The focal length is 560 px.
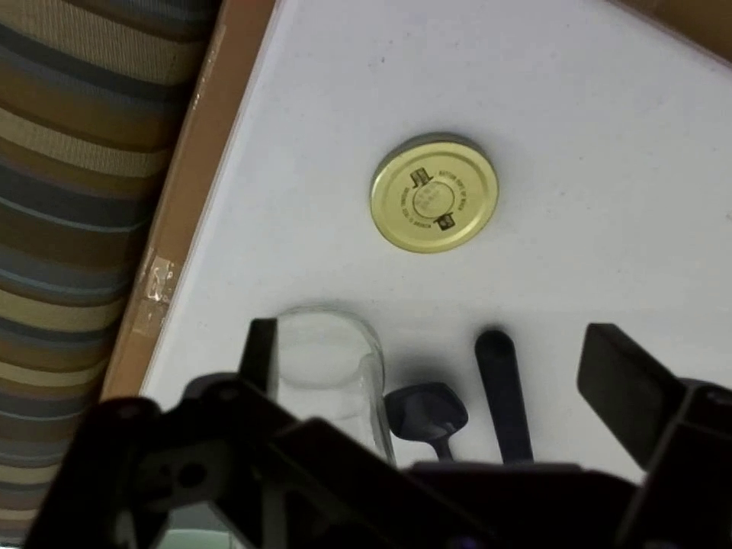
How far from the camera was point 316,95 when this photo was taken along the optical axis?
10.78 inches

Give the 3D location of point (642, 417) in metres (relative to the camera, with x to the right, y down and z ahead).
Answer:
(0.064, 0.033, 0.135)

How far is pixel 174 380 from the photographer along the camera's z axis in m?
0.37

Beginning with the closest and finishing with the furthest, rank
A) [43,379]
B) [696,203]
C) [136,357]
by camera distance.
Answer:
[696,203] < [136,357] < [43,379]

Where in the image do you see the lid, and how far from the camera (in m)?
[434, 195], 0.302 m

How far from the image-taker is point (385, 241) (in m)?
0.32

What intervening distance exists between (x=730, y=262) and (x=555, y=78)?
0.17 meters

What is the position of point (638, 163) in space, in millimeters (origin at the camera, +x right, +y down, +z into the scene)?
(143, -59, 306)

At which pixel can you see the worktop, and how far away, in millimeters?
(589, 174), 308 millimeters

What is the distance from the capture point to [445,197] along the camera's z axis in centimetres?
30.3

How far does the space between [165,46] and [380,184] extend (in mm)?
150

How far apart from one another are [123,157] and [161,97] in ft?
0.15

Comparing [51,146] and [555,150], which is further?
[51,146]

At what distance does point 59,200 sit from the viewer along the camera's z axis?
1.148 feet

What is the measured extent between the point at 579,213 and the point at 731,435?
234mm

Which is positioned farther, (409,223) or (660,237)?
(660,237)

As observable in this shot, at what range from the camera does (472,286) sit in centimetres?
34.5

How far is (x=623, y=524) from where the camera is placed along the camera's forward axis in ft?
0.26

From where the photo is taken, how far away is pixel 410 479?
86mm
